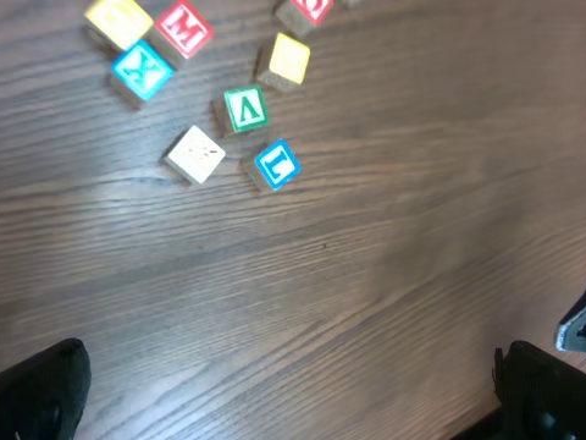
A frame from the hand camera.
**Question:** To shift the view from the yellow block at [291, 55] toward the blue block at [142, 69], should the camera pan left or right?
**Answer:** Left.

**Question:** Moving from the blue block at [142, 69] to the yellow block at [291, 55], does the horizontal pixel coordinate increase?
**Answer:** Yes.

